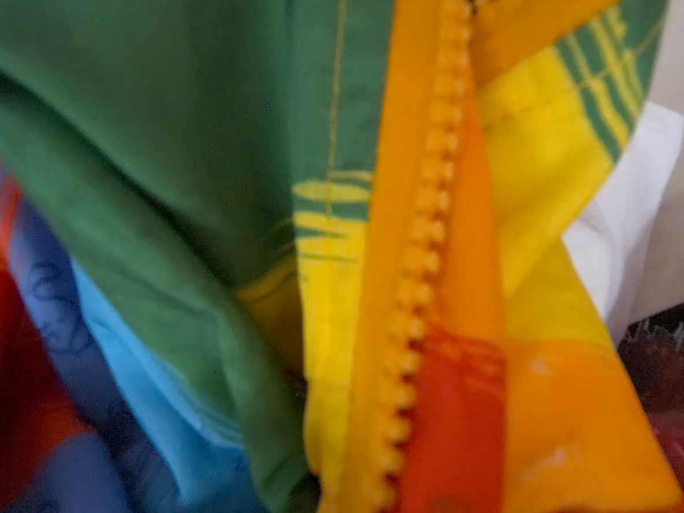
Q: Compute the depth of point (662, 309) in camera coordinates. I need it in cm. Digits only.
A: 13.7
Q: Camera-to-point (677, 233) range? I need it in cm. Digits only.
A: 14.3
Q: Estimate how far from the lens point (46, 430) is. I need it in cm. Digits only.
A: 10.2
Q: How far is point (27, 462) away from point (352, 137)? I need it in cm. Digits only.
A: 10.7
